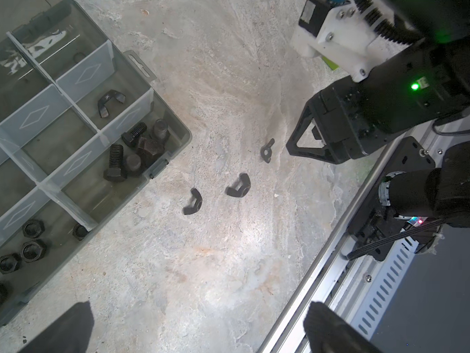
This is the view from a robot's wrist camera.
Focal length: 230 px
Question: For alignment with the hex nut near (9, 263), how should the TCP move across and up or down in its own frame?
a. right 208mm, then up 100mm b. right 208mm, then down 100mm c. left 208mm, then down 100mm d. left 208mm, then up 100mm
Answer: c.

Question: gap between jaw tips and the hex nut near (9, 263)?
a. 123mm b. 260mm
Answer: b.

